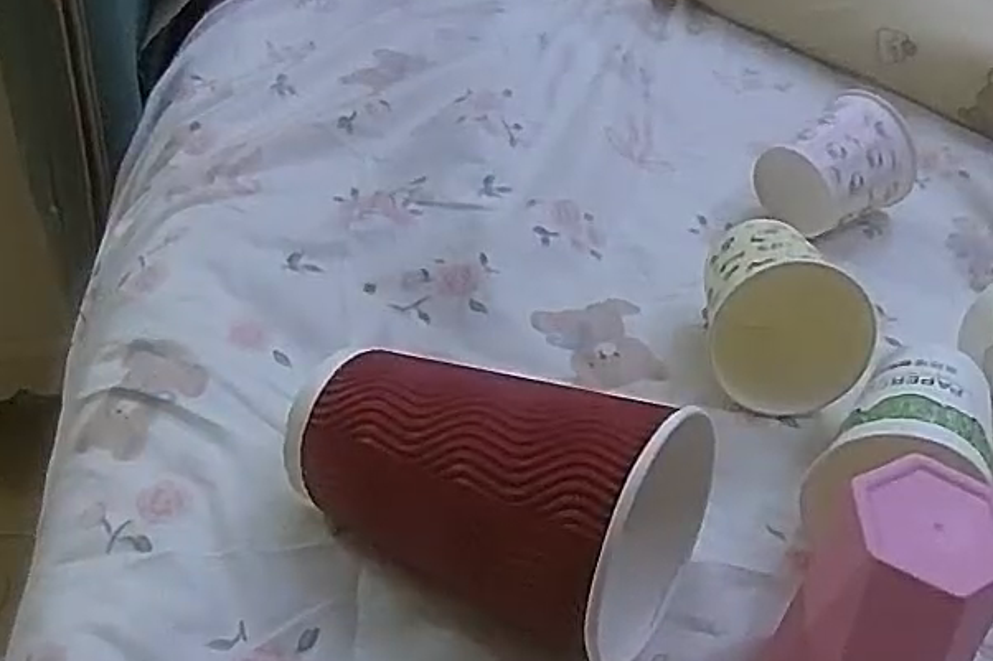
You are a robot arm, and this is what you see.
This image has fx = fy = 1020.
Query: Name the smaller of the two real objects: the red ribbed paper cup at (500, 503) or the pink faceted cup at (876, 638).
1. the pink faceted cup
2. the red ribbed paper cup
Result: 1.
Query: In this photo, would you say the red ribbed paper cup at (500, 503) is down or up from the pink faceted cup at (876, 638)?
1. up
2. down
Result: 1.
Query: If the red ribbed paper cup at (500, 503) were picked up and set down at the pink faceted cup at (876, 638), which way would it have moved across the image: left or right?
1. right
2. left
Result: 1.
